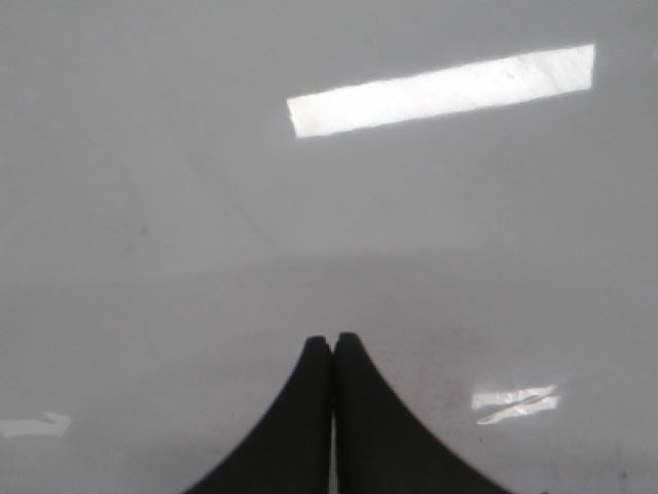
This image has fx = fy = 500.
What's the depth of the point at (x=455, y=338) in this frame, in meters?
Approx. 0.173 meters.
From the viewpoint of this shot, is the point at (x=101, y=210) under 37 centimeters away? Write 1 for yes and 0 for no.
1
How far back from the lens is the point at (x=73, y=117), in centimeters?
Approx. 21.8 centimeters.
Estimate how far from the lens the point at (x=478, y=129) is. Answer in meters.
Approx. 0.188 meters.
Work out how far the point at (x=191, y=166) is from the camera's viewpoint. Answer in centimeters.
Approx. 20.7 centimeters.
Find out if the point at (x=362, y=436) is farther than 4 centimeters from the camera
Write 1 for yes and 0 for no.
1
